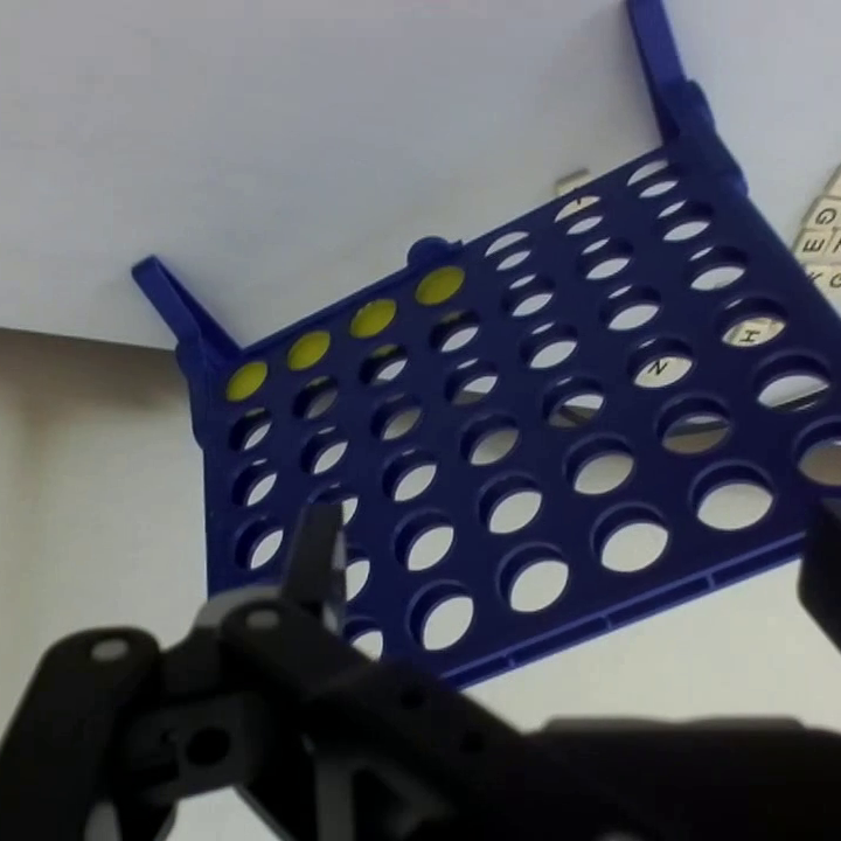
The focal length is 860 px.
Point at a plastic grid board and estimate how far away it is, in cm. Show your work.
Position in the image: (659, 229)
Edges: (206, 509), (813, 288)
Apparent size = √((813 − 206)² + (509 − 288)²) = 646 px
True size ≈ 25.1 cm
Depth = focal length × true size / apparent size = 860 × 25.1 / 646 = 33.4 cm
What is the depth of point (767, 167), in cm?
45.1
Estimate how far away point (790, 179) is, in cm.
45.9
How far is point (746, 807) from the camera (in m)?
0.084
